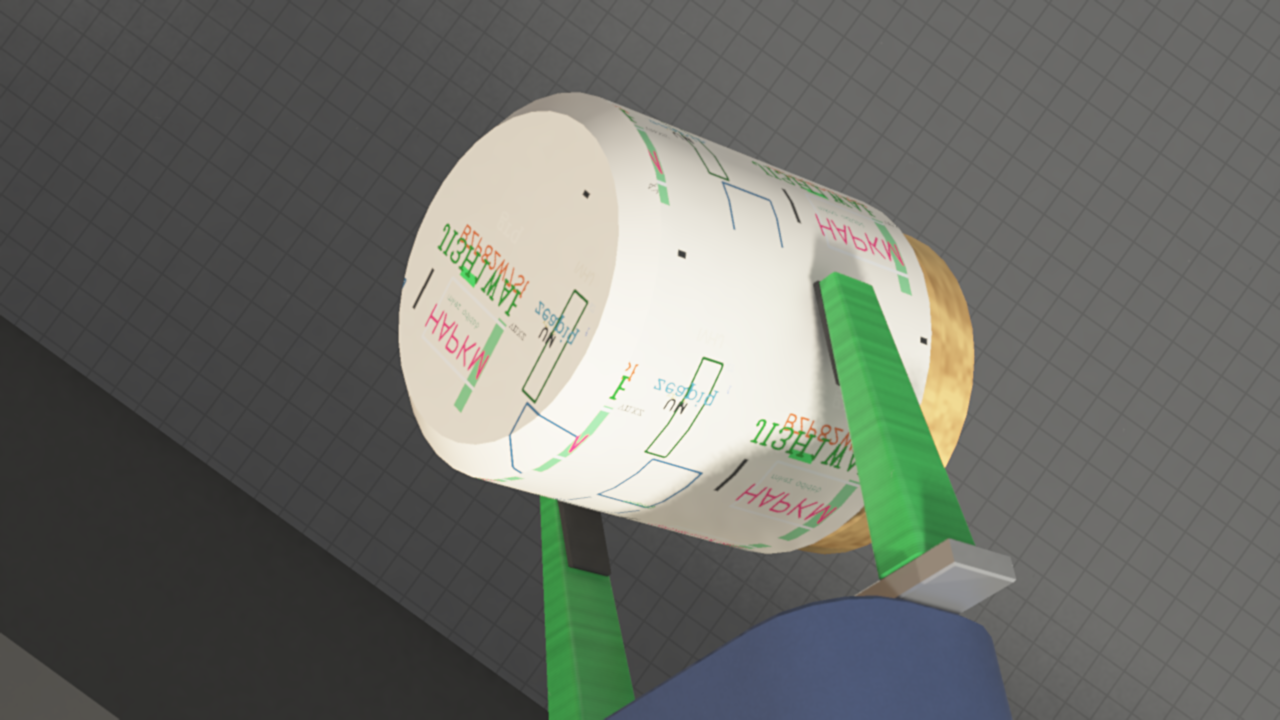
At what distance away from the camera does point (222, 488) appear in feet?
4.700

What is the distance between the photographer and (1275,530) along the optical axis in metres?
1.515

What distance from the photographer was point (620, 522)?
1515mm

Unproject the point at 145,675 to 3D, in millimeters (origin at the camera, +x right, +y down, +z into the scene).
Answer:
(-128, 82, 707)

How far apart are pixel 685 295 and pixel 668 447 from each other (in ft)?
0.112

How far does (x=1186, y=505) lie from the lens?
151.6 cm

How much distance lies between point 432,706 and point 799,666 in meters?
0.617

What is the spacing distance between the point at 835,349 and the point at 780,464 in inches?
1.31

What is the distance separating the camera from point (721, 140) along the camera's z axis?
1.530 metres

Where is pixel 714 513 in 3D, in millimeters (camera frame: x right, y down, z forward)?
(16, 33, 590)

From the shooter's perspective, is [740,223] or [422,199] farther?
[422,199]

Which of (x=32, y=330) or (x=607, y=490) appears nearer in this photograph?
(x=607, y=490)

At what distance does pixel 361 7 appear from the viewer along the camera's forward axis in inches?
60.43

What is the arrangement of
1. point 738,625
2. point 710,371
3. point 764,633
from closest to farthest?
1. point 764,633
2. point 710,371
3. point 738,625

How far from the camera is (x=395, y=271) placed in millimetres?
1525

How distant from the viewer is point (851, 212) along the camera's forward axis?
60.2 cm

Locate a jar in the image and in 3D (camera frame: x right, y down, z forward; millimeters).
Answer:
(661, 328), at (4, -6, 548)

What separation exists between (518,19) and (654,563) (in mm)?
314
